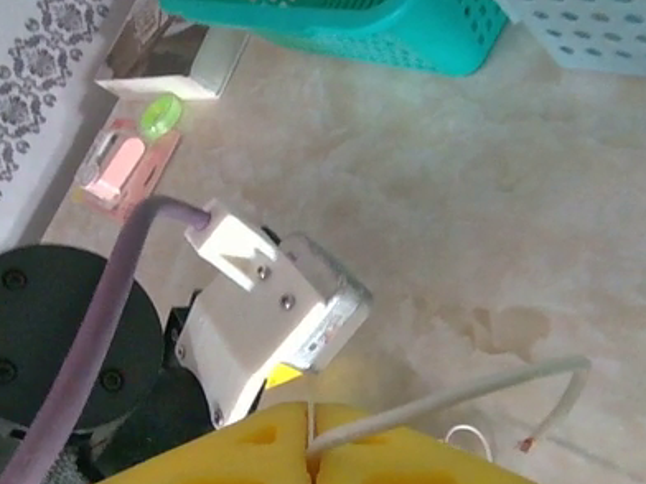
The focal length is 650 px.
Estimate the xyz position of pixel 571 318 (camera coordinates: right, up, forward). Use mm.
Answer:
(111, -34, 296)

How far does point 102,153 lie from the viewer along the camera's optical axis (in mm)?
592

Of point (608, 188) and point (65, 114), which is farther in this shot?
point (65, 114)

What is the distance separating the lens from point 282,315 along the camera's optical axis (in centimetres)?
23.6

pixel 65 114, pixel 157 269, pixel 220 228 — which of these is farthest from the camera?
pixel 65 114

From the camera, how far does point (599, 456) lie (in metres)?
0.27

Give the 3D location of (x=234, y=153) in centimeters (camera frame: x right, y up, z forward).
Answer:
(-7.0, 7.0, 50.9)

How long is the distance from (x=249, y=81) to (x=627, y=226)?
1.105 ft

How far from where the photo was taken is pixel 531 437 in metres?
0.28

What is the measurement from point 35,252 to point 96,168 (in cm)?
42.8

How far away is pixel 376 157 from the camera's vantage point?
0.41m

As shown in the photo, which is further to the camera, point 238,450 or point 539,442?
point 539,442

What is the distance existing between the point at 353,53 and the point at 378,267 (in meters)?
0.14

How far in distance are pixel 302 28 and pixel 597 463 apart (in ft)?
0.79

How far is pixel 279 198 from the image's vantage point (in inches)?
17.86

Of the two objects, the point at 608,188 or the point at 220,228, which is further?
the point at 608,188

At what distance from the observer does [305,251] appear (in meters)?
0.24

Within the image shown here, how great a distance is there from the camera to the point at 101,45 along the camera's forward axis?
0.72 metres

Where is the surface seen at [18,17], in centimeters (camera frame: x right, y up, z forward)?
(-32.1, 23.7, 65.5)

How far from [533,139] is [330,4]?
0.23m

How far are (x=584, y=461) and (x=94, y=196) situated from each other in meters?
0.48

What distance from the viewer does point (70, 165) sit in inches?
28.88

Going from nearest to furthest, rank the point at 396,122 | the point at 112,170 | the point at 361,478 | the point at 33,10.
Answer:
the point at 361,478, the point at 396,122, the point at 112,170, the point at 33,10
